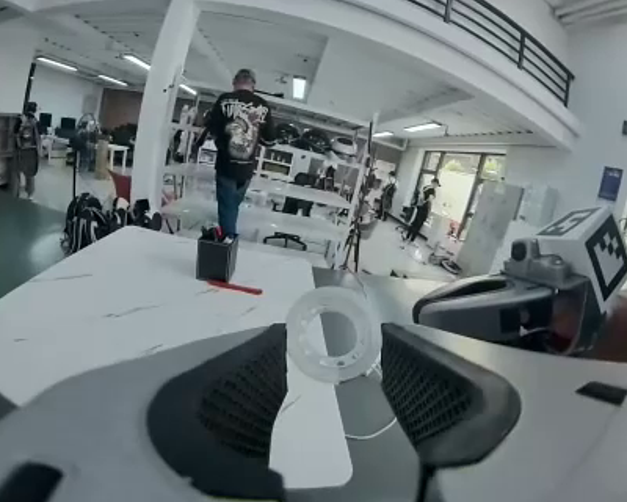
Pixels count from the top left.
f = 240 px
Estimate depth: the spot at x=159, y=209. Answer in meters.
The depth is 2.219 m.
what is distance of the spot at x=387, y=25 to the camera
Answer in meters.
The depth is 1.561 m.
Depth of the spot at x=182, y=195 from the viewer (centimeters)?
Close to 276.3 cm.
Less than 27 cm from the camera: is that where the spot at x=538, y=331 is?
Yes.
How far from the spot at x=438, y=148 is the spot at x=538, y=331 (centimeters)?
Estimated: 616.9 cm.
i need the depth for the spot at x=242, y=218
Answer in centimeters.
That's 260.7 cm.
